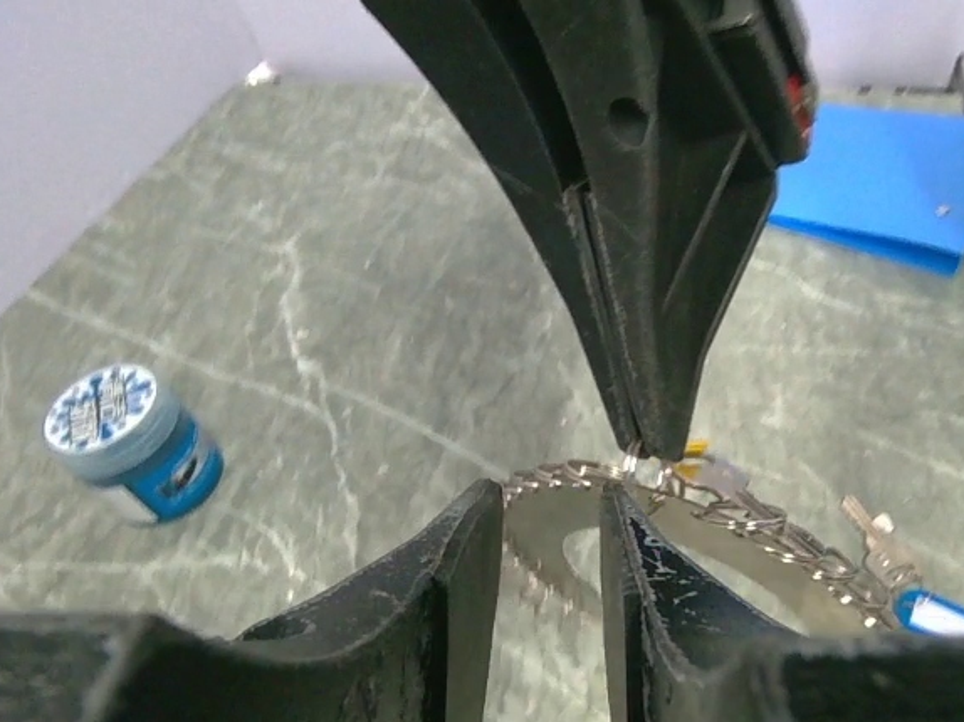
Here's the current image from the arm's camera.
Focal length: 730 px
Q1. Would the blue-tagged key at <934, 617> sit on the left once the photo is rotated through 180 degrees?
A1. yes

Q2. If the camera pans steadily, which direction, left or right, keeps the blue jar at <128, 440> in view the longest?
A2. left

Q3. Where should a robot be, right or left of the blue-tagged key at <934, 617>, to pull it away from the side edge of the picture it's nearest?
A3. left

